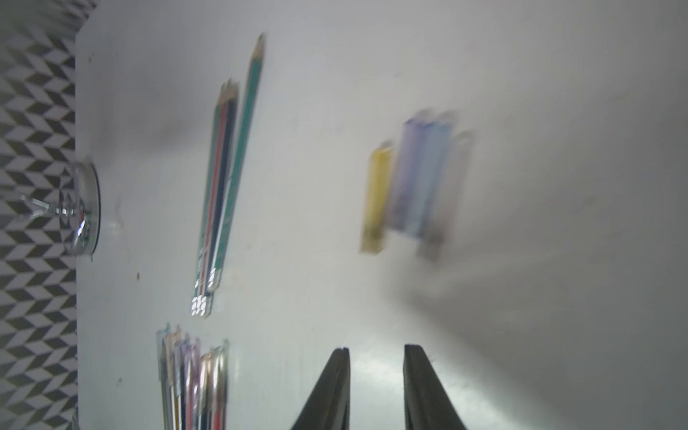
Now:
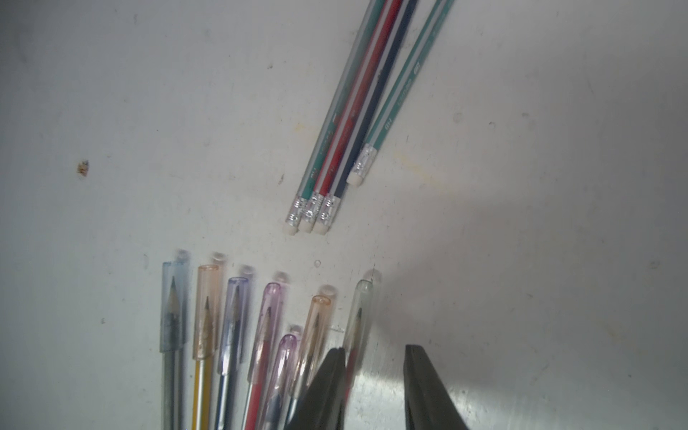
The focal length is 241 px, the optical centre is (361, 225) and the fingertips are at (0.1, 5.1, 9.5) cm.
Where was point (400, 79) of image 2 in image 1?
[223, 227]
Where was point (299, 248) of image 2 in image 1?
[201, 325]
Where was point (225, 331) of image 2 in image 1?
[177, 371]
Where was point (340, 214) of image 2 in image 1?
[213, 306]
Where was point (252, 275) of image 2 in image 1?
[189, 338]
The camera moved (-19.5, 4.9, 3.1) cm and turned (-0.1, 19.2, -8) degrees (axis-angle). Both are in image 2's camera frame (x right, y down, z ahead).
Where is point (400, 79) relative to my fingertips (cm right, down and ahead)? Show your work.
Same point in image 1: (223, 227)
Lens distortion: small
Without the rotation = (223, 227) rotated by (0.1, -19.2, 8) degrees = (86, 195)
Parallax in x = 86 - 400 = -314 px
Pixels from centre = 86 - 361 = -275 px
Depth = (focal length · move right - pixels from centre · move ahead) / parallax = (241 · (-19.5) - (-275) · 3.1) / (-314) = (-4699.5 - (-852.5)) / (-314) = -3847 / (-314) = 12.3 cm
Right of the camera ≈ 2.0 cm
Down from the camera ≈ -7.0 cm
From the fingertips = (right, down, depth) - fingertips = (2.0, -7.0, 12.3) - (0.1, 5.1, 9.5) = (1.9, -12.1, 2.8) cm
Would closing now pinch that exact spot? no
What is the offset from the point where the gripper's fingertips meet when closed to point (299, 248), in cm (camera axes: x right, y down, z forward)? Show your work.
Same point in image 1: (201, 325)
Lens distortion: small
Without the rotation = (201, 325) rotated by (0.1, -19.2, 8) degrees = (24, 324)
Parallax in x = 24 - 299 = -275 px
Pixels from centre = 24 - 361 = -337 px
Depth = (focal length · move right - pixels from centre · move ahead) / parallax = (241 · (-19.5) - (-337) · 3.1) / (-275) = (-4699.5 - (-1044.7)) / (-275) = -3654.8 / (-275) = 13.3 cm
Right of the camera = (x - centre x) · depth / focal length = (299 - 361) · 13.3 / 241 = -3.4 cm
Down from the camera = (y - centre y) · depth / focal length = (248 - 225) · 13.3 / 241 = 1.3 cm
From the fingertips = (right, down, depth) - fingertips = (-3.4, 1.3, 13.3) - (0.1, 5.1, 9.5) = (-3.5, -3.8, 3.8) cm
Would closing now pinch that exact spot? no
